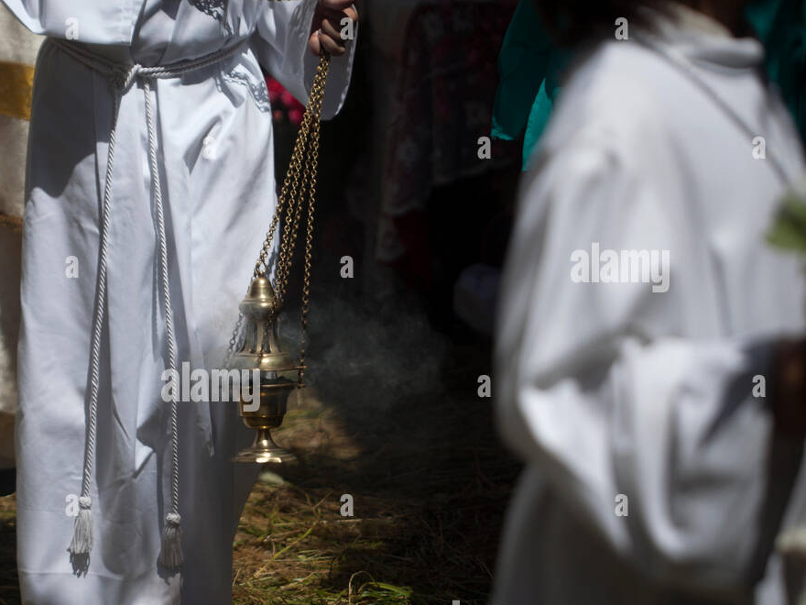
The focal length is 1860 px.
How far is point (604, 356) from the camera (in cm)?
166.7
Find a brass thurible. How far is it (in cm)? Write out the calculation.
Pixel: (274, 291)
Endpoints: (253, 463), (324, 51)
Size in the image = √((324 - 253)² + (463 - 51)²) = 418 px
Physical size ≈ 61.2 cm
Depth = focal length · physical size / size in the image = 1860 · 61.2 / 418 = 272.3 cm
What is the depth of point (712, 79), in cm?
173.9
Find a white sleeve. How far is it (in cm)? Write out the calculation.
Pixel: (628, 379)
Endpoints: (539, 158), (711, 587)
Size in the image = √((711 - 539)² + (587 - 158)²) = 462 px
Physical size ≈ 41.2 cm
Depth = focal length · physical size / size in the image = 1860 · 41.2 / 462 = 165.9 cm
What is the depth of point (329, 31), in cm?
286.9
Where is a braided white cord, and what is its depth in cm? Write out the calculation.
Pixel: (100, 313)
Endpoints: (86, 552), (139, 66)
Size in the image = √((139 - 86)² + (552 - 66)²) = 489 px
Physical size ≈ 77.6 cm
Depth = focal length · physical size / size in the image = 1860 · 77.6 / 489 = 295.2 cm
